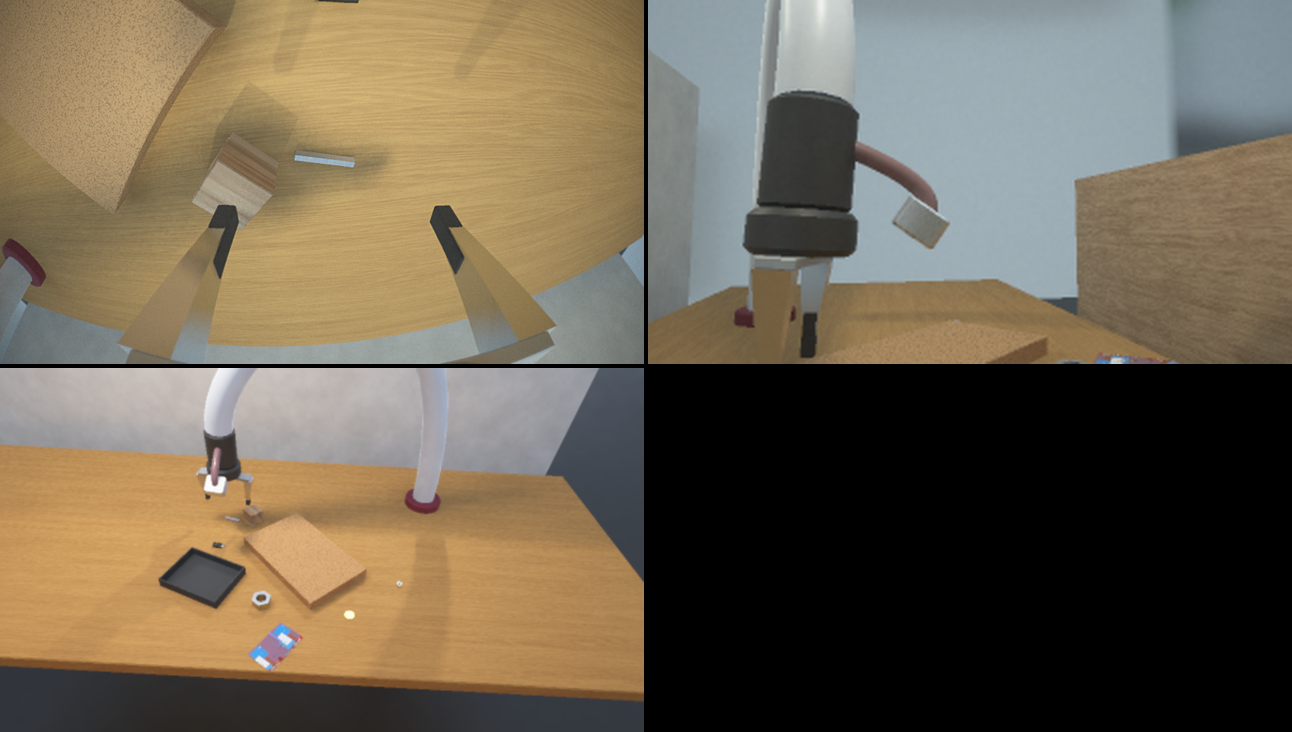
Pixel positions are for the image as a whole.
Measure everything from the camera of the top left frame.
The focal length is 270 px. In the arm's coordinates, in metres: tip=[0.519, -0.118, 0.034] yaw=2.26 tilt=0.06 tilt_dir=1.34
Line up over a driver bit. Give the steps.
Driver bit: pixel (324, 158)
Spot straight below the gripper: (327, 150)
Gap right in the picture ≈ -0.002 m
Gap up in the picture ≈ -0.002 m
Picture right, in the arm's axes = (cos(yaw), sin(yaw)) = (cos(2.26), sin(2.26)) = (-0.636, 0.772)
Picture up, in the arm's axes = (-sin(yaw), cos(yaw)) = (-0.772, -0.636)
Move = gap right · picture right + gap up · picture up = -0.002 · (-0.636, 0.772) + (-0.002) · (-0.772, -0.636) = (0.003, 0.000) m
Target = tip + move = (0.519, -0.118) + (0.003, 0.000) = (0.522, -0.118) m
Distance to move = √(0.003² + 0.000²) = 0.003 m
Lined up before the move (within 0.02 m)? 0.003 < 0.02, so yes
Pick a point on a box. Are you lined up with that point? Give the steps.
Box: pixel (97, 81)
Spot straight below the gripper: (327, 150)
Gap right in the picture ≈ -0.126 m
Gap up in the picture ≈ 0.060 m
Picture right, in the arm's axes = (cos(yaw), sin(yaw)) = (cos(2.26), sin(2.26)) = (-0.636, 0.772)
Picture up, in the arm's axes = (-sin(yaw), cos(yaw)) = (-0.772, -0.636)
Move = gap right · picture right + gap up · picture up = -0.126 · (-0.636, 0.772) + 0.060 · (-0.772, -0.636) = (0.034, -0.135) m
Target = tip + move = (0.519, -0.118) + (0.034, -0.135) = (0.553, -0.253) m
Distance to move = √(0.034² + (-0.135)²) = 0.139 m
Lined up (within 0.02 m)? 0.139 ≥ 0.02, so no
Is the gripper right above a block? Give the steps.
Block: pixel (237, 180)
Spot straight below the gripper: (327, 150)
Gap right in the picture ≈ -0.046 m
Gap up in the picture ≈ 0.002 m
Picture right, in the arm's axes = (cos(yaw), sin(yaw)) = (cos(2.26), sin(2.26)) = (-0.636, 0.772)
Picture up, in the arm's axes = (-sin(yaw), cos(yaw)) = (-0.772, -0.636)
Move = gap right · picture right + gap up · picture up = -0.046 · (-0.636, 0.772) + 0.002 · (-0.772, -0.636) = (0.028, -0.037) m
Target = tip + move = (0.519, -0.118) + (0.028, -0.037) = (0.547, -0.155) m
Distance to move = √(0.028² + (-0.037)²) = 0.046 m
Lined up (within 0.02 m)? 0.046 ≥ 0.02, so no
